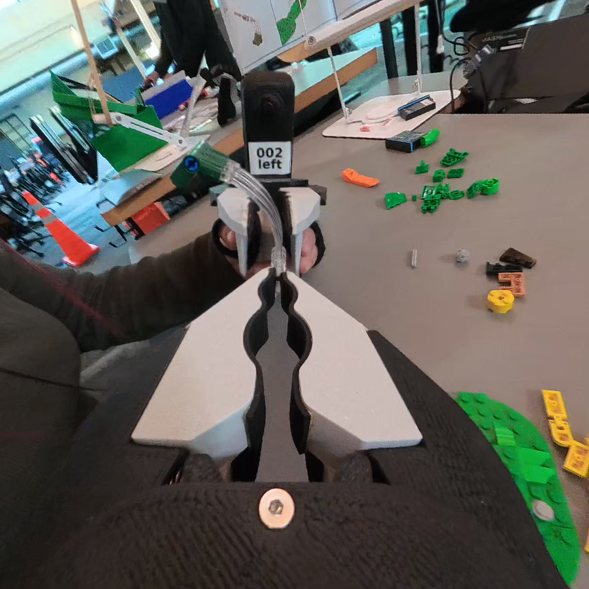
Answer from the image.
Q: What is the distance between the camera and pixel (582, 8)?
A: roughly 2431mm
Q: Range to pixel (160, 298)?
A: roughly 338mm
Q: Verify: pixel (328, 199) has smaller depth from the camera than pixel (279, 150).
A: no
